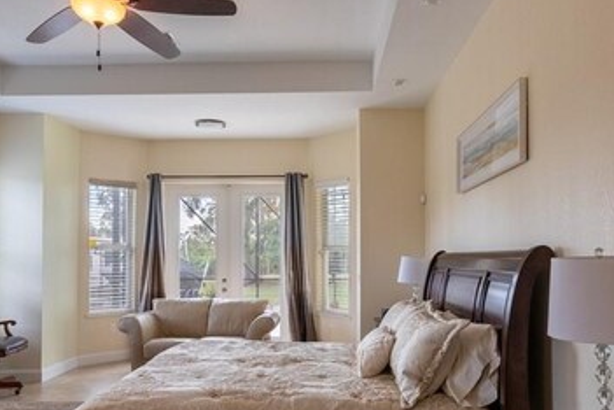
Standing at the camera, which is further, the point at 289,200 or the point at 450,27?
the point at 289,200

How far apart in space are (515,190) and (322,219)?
3.84m

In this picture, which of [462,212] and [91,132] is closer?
[462,212]

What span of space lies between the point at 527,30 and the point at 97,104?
157 inches

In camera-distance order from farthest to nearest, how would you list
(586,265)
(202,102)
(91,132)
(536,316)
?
1. (91,132)
2. (202,102)
3. (536,316)
4. (586,265)

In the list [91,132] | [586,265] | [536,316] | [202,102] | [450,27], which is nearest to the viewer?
[586,265]

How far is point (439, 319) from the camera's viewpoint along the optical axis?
2.63m

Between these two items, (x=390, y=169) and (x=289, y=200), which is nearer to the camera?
(x=390, y=169)

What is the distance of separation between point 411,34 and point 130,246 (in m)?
4.55

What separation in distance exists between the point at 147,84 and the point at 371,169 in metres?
2.27

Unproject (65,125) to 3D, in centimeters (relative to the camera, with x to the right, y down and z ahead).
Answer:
(-271, -87, 575)

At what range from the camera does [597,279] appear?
53.7 inches

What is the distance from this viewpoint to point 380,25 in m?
3.90

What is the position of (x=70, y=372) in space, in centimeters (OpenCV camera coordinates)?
(-267, 190, 559)

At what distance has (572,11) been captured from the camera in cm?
205

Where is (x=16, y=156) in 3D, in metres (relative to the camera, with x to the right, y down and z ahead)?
(-3.04, -0.49, 5.35)

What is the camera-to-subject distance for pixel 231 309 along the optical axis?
209 inches

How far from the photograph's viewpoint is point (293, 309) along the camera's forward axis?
606cm

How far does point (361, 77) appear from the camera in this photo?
4.68m

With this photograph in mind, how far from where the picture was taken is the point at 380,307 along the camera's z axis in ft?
16.5

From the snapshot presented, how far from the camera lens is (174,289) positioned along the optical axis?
6458 millimetres

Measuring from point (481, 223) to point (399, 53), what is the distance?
4.62 feet

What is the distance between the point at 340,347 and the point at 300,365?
2.15 ft
